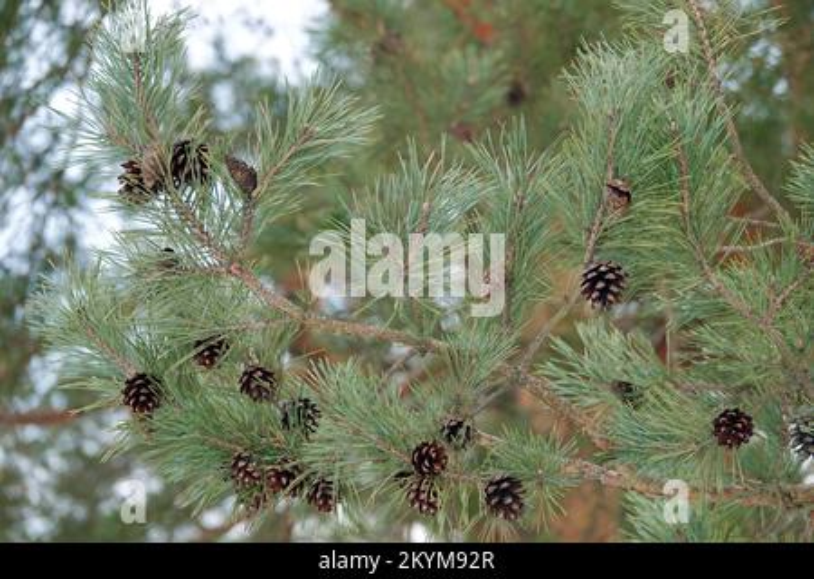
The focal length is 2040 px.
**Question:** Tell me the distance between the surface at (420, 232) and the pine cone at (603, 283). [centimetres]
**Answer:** 16.3 centimetres.

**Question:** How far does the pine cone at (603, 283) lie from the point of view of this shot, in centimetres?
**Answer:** 173.9 centimetres.

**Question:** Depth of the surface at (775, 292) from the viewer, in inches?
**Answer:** 71.1 inches.

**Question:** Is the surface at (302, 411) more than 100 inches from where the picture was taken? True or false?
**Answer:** False.

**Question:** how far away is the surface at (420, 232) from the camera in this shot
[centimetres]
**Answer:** 175.8 centimetres.

